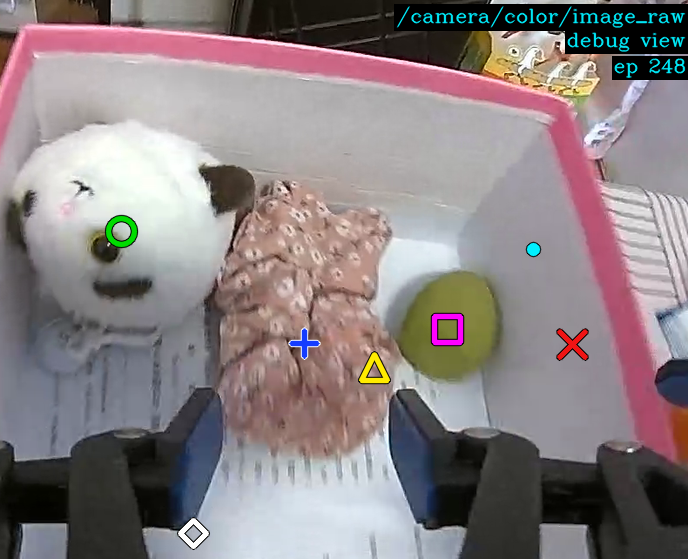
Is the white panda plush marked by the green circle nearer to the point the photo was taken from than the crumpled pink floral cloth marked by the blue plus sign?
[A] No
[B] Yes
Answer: [B]
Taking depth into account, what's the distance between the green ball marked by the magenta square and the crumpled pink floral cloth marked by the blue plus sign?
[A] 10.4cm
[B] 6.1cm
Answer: [B]
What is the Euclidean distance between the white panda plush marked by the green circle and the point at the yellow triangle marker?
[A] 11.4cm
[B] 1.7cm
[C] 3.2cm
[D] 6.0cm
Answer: [A]
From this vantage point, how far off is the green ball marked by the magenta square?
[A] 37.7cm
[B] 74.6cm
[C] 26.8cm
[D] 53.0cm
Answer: [C]
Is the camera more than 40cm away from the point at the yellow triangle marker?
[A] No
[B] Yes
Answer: [A]
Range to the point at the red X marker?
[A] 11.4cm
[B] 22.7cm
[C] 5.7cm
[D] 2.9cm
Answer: [B]
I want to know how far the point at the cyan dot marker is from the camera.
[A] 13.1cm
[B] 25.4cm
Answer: [B]
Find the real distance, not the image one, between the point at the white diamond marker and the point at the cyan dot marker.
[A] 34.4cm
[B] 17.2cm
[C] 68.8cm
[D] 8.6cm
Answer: [B]
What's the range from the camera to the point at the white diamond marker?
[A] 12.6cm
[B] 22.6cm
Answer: [B]
